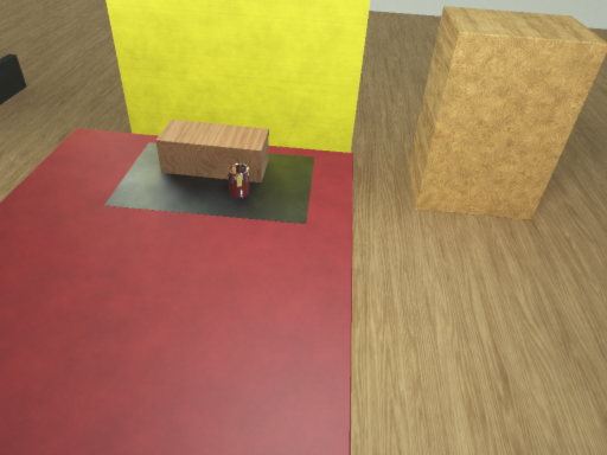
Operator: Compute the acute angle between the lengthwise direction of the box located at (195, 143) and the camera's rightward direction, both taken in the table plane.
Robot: 6 degrees
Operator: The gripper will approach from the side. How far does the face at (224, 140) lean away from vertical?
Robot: 89 degrees
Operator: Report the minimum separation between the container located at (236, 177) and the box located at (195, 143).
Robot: 2.0 centimetres
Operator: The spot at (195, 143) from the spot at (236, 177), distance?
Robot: 11.8 centimetres
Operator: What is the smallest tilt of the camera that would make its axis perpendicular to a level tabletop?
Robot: 51 degrees
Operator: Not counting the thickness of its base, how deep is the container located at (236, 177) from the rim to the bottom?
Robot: 5.2 centimetres
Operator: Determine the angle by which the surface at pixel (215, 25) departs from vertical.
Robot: 0 degrees
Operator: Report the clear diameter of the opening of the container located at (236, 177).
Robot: 3.4 centimetres
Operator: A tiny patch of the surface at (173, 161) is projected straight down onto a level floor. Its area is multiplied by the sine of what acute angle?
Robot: 0 degrees
